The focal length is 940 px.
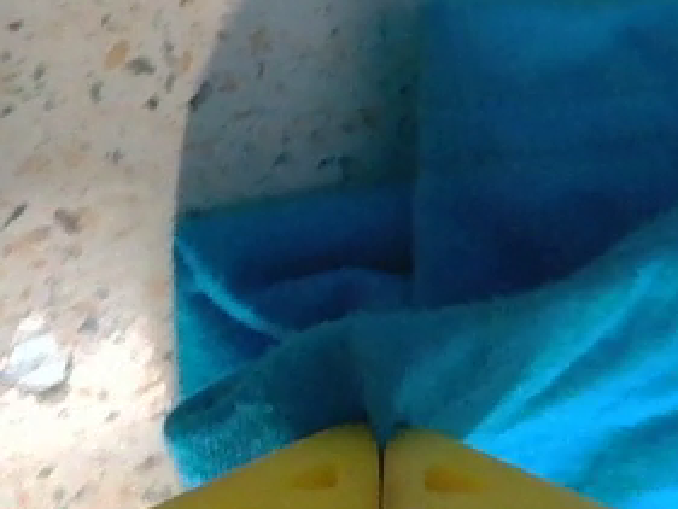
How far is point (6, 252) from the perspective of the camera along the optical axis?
0.378 feet

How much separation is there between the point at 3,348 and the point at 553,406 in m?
0.068

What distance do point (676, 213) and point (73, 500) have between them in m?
0.089

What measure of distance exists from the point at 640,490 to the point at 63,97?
86mm

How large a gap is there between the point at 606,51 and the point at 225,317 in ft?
0.192

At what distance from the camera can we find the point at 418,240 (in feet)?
0.378

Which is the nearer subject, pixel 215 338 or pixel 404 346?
pixel 404 346

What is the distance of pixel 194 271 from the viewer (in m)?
0.121

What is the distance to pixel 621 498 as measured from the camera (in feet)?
0.397

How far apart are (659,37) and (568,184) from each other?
0.023 meters

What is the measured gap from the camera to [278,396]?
0.355ft

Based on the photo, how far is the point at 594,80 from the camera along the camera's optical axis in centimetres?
11.5

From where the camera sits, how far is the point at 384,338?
10.1cm

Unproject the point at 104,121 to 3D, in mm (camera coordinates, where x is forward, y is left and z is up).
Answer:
(112, 28, 16)

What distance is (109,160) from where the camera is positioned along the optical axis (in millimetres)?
114

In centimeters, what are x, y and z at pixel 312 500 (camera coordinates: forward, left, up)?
(7.8, 0.2, -1.9)

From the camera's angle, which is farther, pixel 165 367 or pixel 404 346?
pixel 165 367

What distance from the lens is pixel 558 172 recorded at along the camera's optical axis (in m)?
0.114

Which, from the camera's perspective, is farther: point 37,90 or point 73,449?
point 73,449

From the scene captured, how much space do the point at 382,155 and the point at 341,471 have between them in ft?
0.178

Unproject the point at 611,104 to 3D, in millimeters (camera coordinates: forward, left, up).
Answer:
(116, -34, 19)
